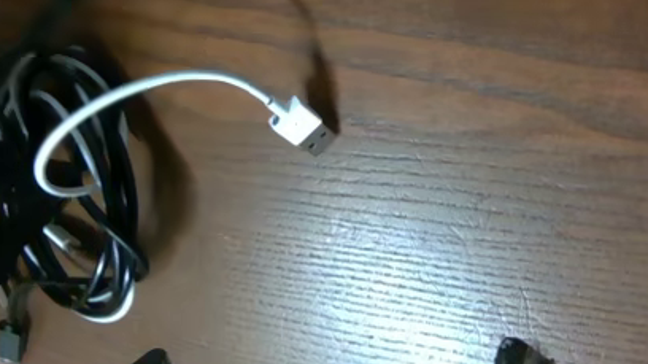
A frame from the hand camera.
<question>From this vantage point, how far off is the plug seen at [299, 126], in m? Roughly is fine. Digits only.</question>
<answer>0.19</answer>
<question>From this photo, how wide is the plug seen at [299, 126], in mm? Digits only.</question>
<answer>14</answer>
